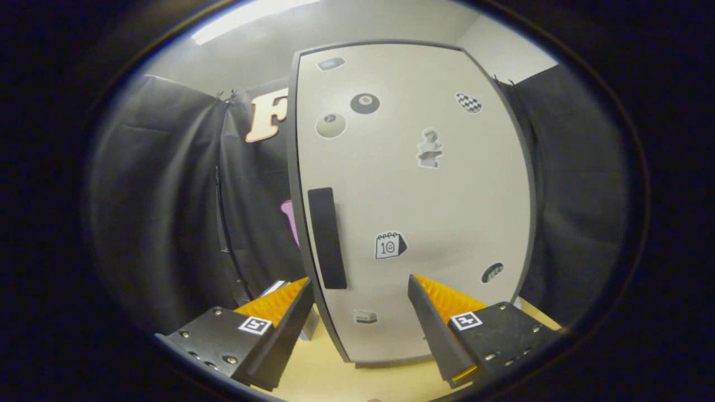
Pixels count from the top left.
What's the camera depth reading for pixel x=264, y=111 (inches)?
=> 26.0 inches
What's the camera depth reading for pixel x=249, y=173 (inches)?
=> 27.2 inches
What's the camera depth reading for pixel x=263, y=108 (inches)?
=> 25.9 inches
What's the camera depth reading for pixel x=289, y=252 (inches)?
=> 28.8 inches
